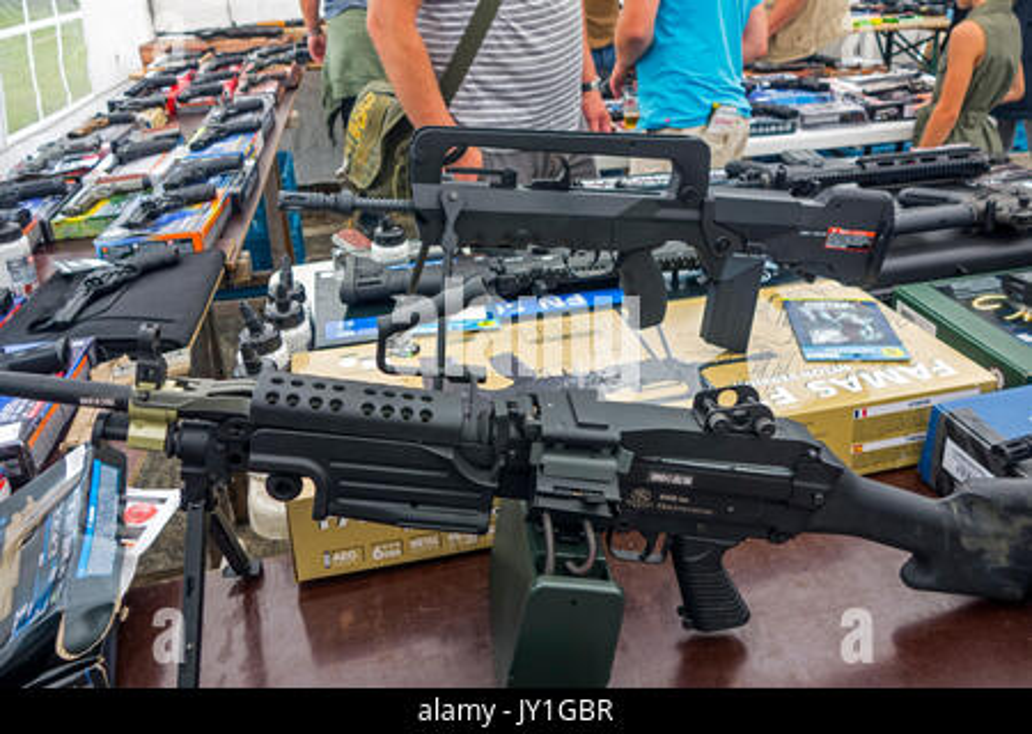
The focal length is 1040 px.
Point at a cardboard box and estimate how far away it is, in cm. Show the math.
Position in the image: (686, 363)
Opposite edges: (301, 356), (982, 391)
Apparent span = √((982 − 301)² + (391 − 356)²) = 682 px
True span ≈ 86.1 cm
Distance from the camera = focal length × true span ÷ apparent span = 1040 × 86.1 ÷ 682 = 131.3 cm
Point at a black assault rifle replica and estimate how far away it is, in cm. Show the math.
Position in the image: (634, 221)
Opposite edges: (280, 193), (886, 248)
Apparent span = √((886 − 280)² + (248 − 193)²) = 608 px
True span ≈ 72.2 cm
Distance from the camera = focal length × true span ÷ apparent span = 1040 × 72.2 ÷ 608 = 123.5 cm
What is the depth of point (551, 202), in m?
1.19
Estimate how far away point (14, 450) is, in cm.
120.0
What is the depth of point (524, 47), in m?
1.69
